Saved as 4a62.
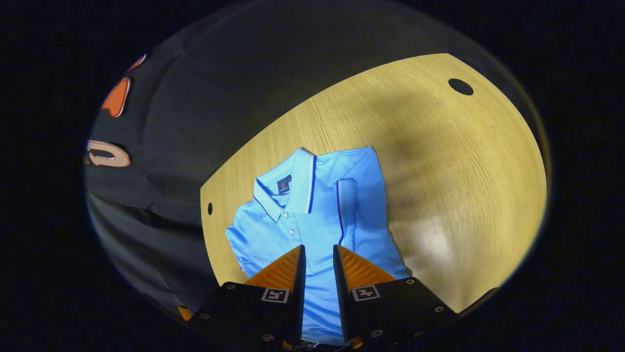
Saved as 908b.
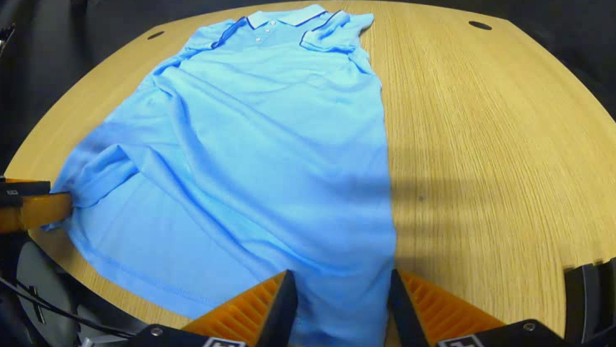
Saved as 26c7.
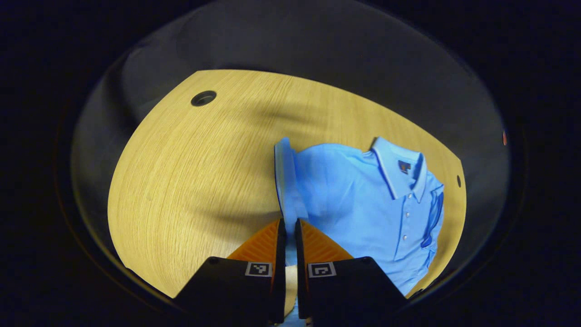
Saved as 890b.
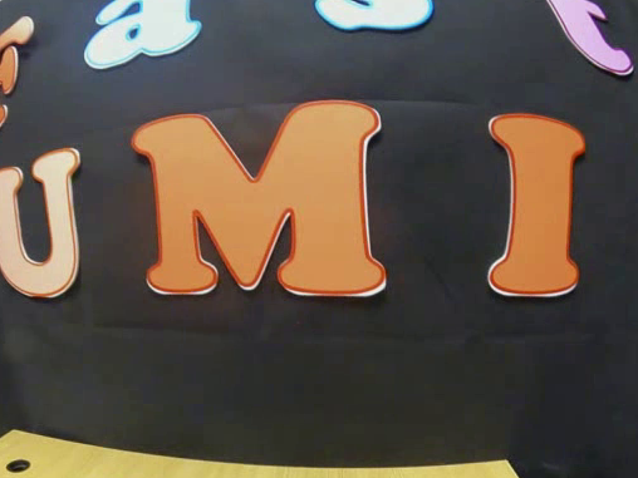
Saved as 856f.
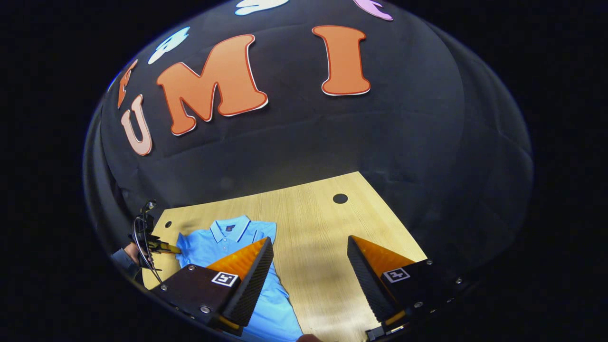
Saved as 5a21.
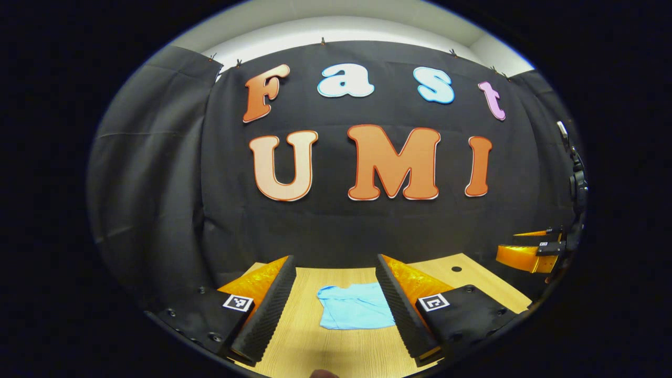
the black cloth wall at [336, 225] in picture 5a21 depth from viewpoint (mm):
702
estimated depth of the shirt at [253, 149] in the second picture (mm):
209
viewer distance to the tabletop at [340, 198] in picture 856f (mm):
524
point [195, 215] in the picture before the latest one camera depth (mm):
543
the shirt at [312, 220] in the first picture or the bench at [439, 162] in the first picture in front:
bench
